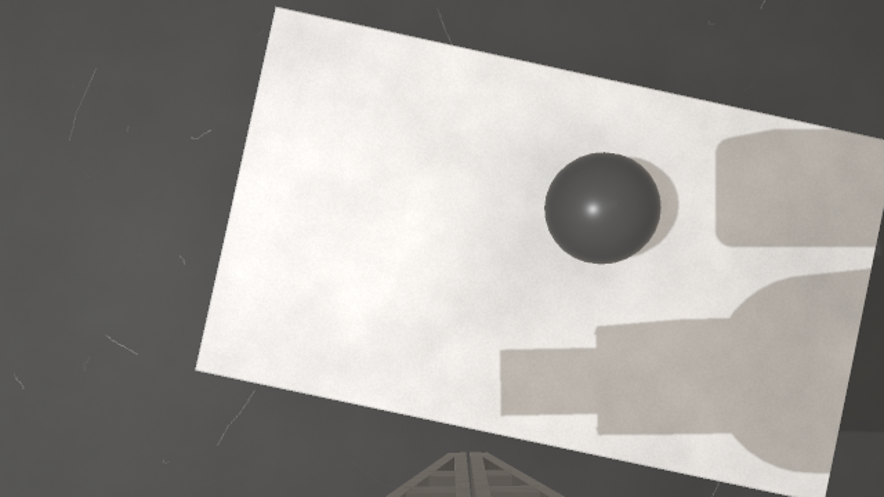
For the TCP to aim directly at point x=732, y=120, the required in-plane correction is 108 millimetres right and 106 millimetres up.
Depth-wise, along the approach, the box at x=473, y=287 lies in front of the fingers by 72 millimetres.
To grasp the ball, the jaws have to slide right.
Expressed in the hand's own frame, the displacement to point x=318, y=222 is 56 millimetres left, 65 millimetres up and 70 millimetres forward.
In the eye-in-hand camera, the up/down gap between the gripper's aim and point x=279, y=188 is 79 millimetres up.
